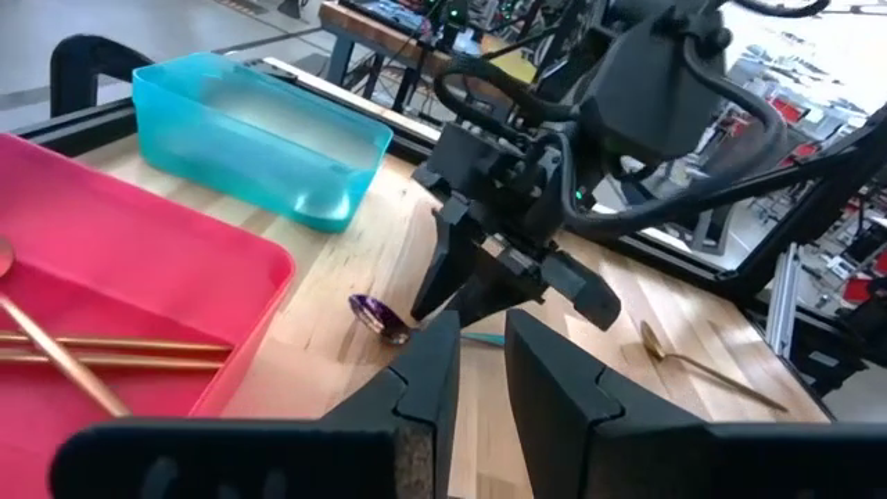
- To measure how far the gold spoon at pixel (654, 347) is from the gripper, holding the tape's zero end at the gripper, which way would the tape run as seen from the camera, left or right?
= right
- Pulling the gold spoon at pixel (654, 347) toward the side edge of the photo it's farthest from: right or left?
= left
